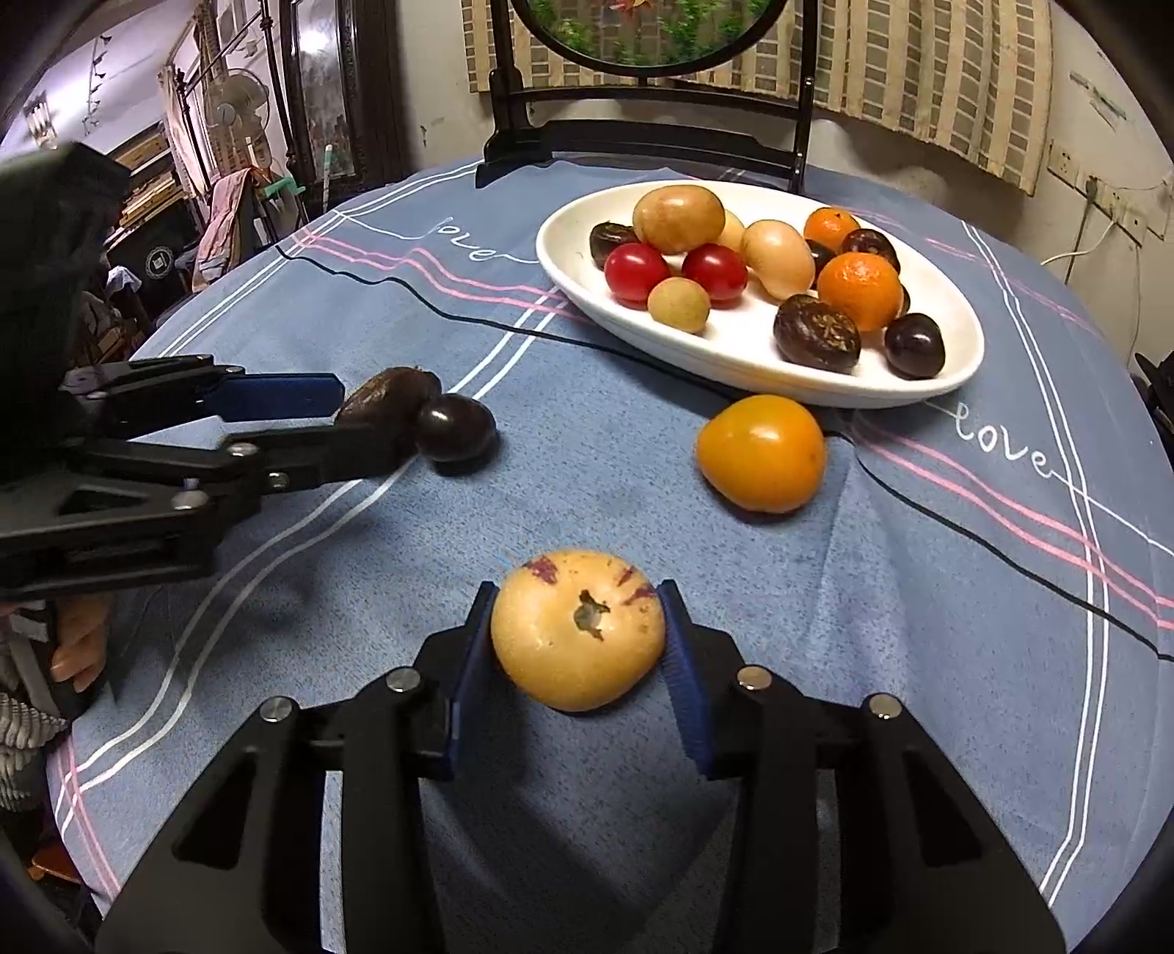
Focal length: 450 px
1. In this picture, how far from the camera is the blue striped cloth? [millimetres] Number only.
122
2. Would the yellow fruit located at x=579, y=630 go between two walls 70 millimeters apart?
yes
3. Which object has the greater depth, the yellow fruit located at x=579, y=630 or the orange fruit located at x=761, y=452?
orange fruit
